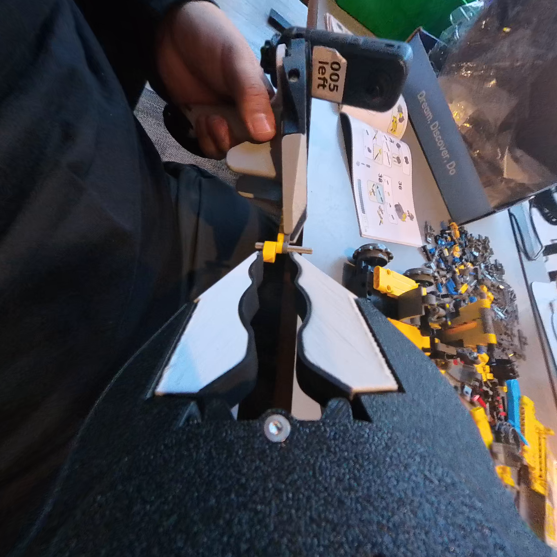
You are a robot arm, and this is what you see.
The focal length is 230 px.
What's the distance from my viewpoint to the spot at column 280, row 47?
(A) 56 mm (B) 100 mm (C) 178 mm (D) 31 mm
C
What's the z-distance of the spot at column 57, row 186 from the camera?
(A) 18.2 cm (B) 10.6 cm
B
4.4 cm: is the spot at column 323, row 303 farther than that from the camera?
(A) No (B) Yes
B
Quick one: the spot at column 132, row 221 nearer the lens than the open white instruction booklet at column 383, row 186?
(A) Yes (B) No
A
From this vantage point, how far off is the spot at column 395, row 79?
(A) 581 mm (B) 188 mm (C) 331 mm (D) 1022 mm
B
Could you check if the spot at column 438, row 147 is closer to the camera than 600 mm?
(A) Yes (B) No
A
